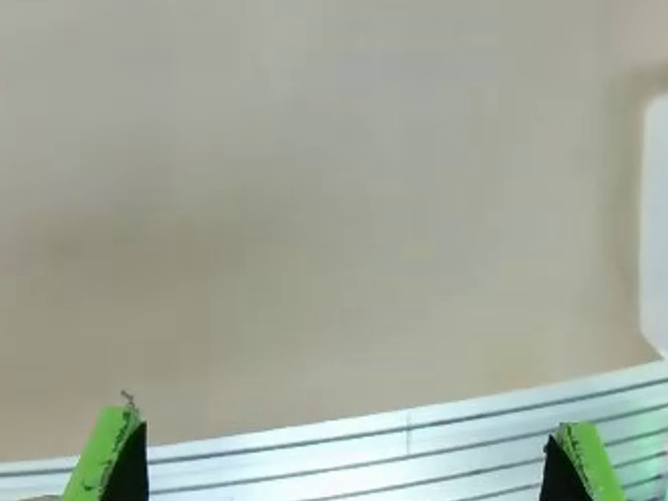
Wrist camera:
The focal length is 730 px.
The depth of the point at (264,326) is 16.2 inches.
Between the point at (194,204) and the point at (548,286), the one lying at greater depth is the point at (548,286).
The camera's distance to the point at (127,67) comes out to 14.0 inches.
